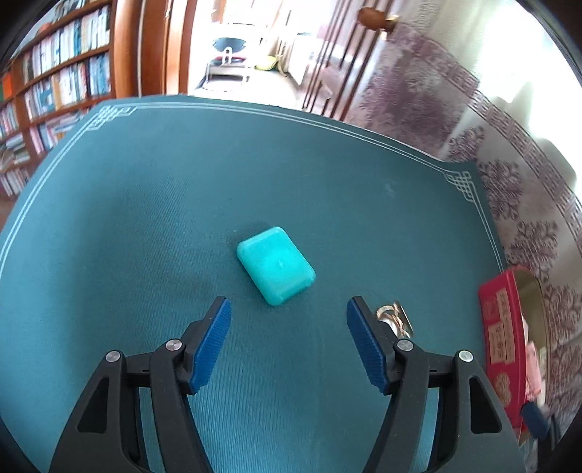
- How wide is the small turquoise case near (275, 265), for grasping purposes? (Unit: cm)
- 3.9 cm
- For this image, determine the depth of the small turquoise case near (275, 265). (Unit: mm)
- 149 mm
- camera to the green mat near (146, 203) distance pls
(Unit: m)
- 0.167 m
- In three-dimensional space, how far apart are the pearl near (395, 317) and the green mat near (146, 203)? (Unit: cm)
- 22.4 cm
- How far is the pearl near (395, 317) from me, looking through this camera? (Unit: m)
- 0.146 m
